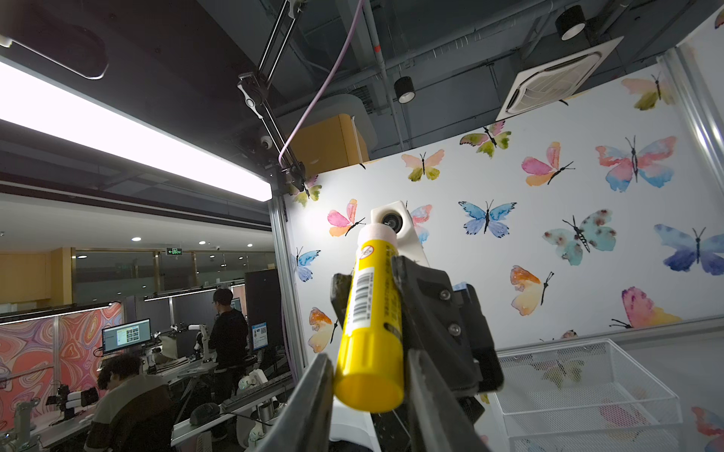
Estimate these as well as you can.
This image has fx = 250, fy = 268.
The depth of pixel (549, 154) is 25.1 inches.
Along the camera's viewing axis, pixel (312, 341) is 27.7 inches out.
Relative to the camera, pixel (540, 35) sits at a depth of 89.7 inches.
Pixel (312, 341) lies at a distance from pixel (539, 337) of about 22.6 inches.
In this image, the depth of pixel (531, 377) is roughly 23.4 inches.
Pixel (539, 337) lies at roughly 23.8 inches from the camera.
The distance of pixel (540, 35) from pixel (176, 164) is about 120.0 inches.
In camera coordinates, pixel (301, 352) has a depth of 27.4 inches.
